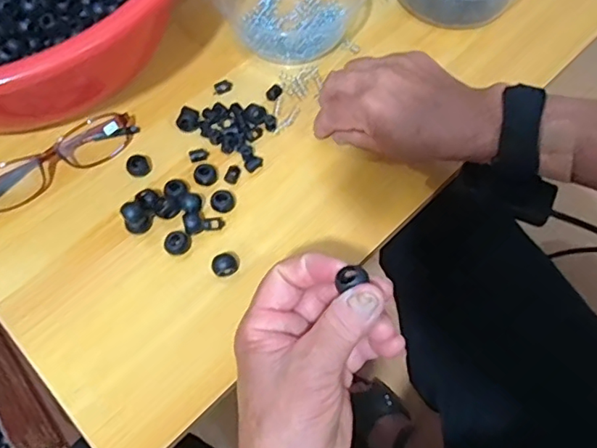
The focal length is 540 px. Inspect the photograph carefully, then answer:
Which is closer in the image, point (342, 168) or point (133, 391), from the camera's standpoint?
point (133, 391)

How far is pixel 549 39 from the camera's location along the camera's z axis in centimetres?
52.9

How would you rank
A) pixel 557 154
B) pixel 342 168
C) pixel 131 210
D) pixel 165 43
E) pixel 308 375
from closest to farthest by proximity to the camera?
1. pixel 308 375
2. pixel 557 154
3. pixel 131 210
4. pixel 342 168
5. pixel 165 43

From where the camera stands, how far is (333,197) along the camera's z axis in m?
0.42

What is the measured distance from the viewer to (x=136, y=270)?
40.0 cm

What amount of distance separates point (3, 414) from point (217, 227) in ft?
1.05

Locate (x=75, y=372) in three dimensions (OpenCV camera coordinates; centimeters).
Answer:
(-14.7, 9.8, 36.2)

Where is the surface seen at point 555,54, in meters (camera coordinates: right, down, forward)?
(0.260, -0.171, 0.534)

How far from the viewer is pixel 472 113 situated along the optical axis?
0.36 meters

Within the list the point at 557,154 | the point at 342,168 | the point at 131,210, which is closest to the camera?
the point at 557,154

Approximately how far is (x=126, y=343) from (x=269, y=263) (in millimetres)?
112

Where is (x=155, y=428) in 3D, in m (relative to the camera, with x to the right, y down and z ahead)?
(-0.090, 0.129, 0.345)

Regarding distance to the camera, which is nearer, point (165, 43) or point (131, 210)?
point (131, 210)

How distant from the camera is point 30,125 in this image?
42.9 centimetres

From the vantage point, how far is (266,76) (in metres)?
0.47

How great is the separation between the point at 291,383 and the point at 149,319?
15.4 cm

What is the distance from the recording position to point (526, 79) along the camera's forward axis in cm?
54.2

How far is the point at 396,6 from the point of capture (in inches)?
19.94

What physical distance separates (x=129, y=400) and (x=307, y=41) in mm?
320

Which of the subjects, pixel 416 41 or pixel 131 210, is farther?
pixel 416 41

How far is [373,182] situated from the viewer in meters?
0.42

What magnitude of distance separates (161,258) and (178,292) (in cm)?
3.1

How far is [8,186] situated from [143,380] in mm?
187
